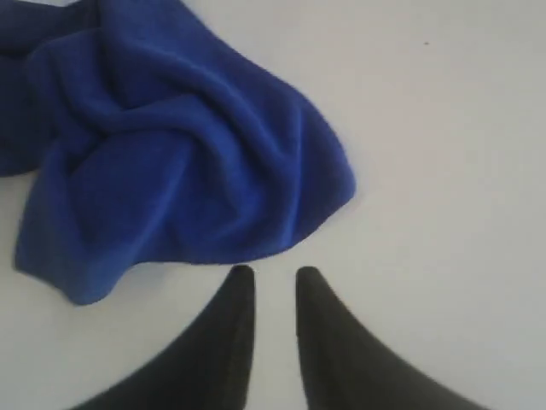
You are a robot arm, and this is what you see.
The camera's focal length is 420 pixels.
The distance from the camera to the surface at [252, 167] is 251 mm.
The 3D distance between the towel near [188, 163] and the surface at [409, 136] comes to 129 mm.
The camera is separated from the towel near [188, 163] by 252 mm.
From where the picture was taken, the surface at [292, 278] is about 247 mm away.
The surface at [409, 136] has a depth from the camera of 239 mm.
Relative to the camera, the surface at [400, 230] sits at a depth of 238 mm.
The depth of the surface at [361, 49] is 246 mm.
